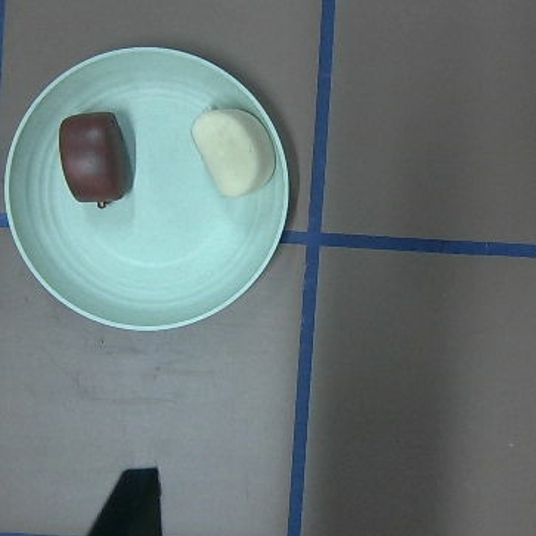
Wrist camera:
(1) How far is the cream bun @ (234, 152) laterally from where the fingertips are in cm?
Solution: left: 6.5
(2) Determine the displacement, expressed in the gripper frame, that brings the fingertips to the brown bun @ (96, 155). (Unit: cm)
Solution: left: 15.9, up: 8.0 and forward: 31.5
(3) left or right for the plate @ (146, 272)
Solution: left
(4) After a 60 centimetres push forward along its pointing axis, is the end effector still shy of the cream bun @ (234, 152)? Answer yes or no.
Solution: No
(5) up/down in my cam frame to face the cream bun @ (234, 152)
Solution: up
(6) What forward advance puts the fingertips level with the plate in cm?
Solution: 34.9
